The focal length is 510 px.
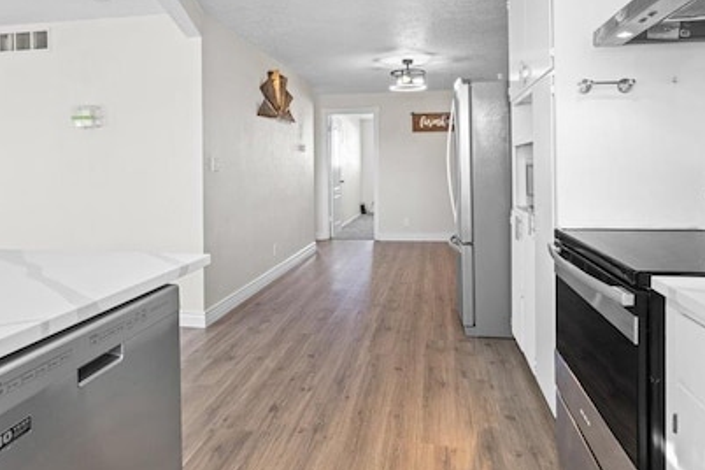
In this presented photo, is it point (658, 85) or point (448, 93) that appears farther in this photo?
point (448, 93)

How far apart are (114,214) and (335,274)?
247 cm

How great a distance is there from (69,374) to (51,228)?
12.0 ft

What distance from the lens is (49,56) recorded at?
3.95 meters

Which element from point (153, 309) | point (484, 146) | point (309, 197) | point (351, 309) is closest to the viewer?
point (153, 309)

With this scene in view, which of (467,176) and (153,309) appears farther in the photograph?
(467,176)

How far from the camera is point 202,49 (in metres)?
3.74

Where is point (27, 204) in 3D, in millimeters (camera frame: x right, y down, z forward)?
(-2601, -261, 4140)

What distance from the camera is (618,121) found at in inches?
83.1

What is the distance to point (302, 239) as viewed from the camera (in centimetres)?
665

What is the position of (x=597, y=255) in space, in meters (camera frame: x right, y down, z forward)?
(0.72, 0.05, 1.53)

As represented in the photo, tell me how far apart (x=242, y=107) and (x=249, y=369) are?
246 cm

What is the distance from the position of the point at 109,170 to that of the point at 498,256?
2.99 m

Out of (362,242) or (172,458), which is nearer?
(172,458)

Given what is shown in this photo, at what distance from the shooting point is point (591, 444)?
5.32ft

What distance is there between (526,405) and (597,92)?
1501 mm

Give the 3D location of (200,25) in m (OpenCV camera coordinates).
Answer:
(-1.13, -1.56, 3.68)

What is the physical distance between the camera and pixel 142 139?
3883 mm

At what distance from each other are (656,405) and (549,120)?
4.43 ft

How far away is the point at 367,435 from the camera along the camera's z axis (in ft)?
7.59

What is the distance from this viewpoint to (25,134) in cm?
406

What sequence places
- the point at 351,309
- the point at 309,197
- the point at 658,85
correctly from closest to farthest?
the point at 658,85 < the point at 351,309 < the point at 309,197

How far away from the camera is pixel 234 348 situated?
3.46m
